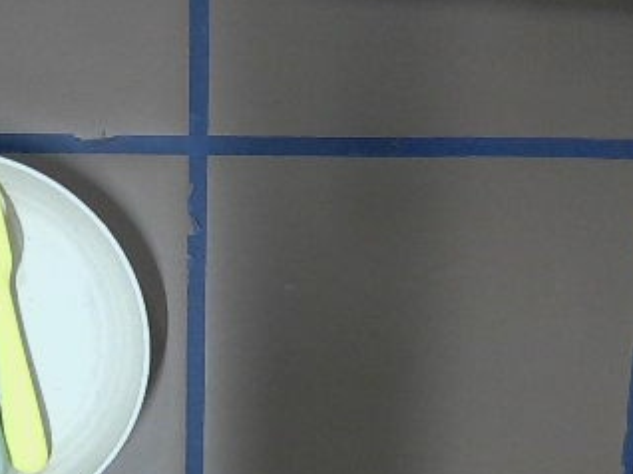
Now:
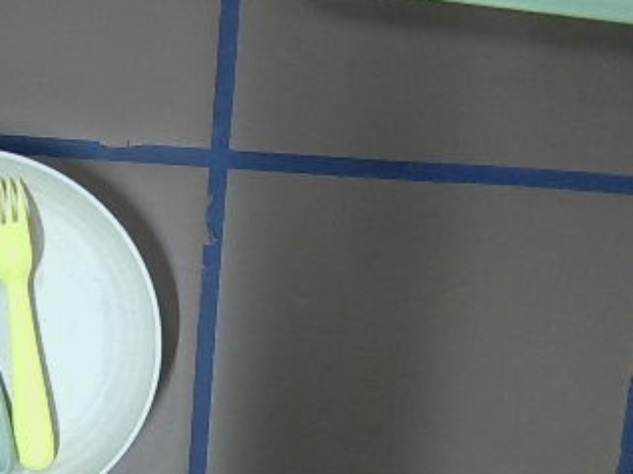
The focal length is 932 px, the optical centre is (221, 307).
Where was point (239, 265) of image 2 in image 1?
[225, 254]
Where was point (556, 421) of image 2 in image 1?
[559, 396]
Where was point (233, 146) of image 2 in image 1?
[212, 131]
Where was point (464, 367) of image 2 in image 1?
[462, 346]
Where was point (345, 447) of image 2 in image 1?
[343, 433]
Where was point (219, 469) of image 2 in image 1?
[217, 462]
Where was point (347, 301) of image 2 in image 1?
[337, 285]
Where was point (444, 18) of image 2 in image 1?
out of view
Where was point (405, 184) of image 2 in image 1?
[390, 161]
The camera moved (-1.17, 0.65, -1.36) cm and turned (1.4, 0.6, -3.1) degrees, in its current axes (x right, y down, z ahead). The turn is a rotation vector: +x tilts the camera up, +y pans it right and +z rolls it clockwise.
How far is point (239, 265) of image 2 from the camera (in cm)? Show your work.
In image 1: (225, 254)
Lens distortion: small
Without the rotation = (225, 254) rotated by (-1.4, -0.6, 3.1) degrees = (217, 277)
Parallax in x = 217 - 239 = -22 px
Pixels from centre = 217 - 221 = -4 px
Depth = (focal length × move right - pixels from centre × move ahead) / parallax = (932 × (-1.17) - (-4) × (-1.36)) / (-22) = (-1090.44 - 5.44) / (-22) = -1095.88 / (-22) = 49.8 cm
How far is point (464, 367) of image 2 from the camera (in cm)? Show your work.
In image 1: (462, 346)
Lens distortion: small
Without the rotation = (462, 346) rotated by (-1.4, -0.6, 3.1) degrees = (449, 381)
Parallax in x = 449 - 464 = -15 px
Pixels from centre = 449 - 221 = 228 px
Depth = (focal length × move right - pixels from centre × move ahead) / parallax = (932 × (-1.17) - 228 × (-1.36)) / (-15) = (-1090.44 - (-310.08)) / (-15) = -780.36 / (-15) = 52.0 cm
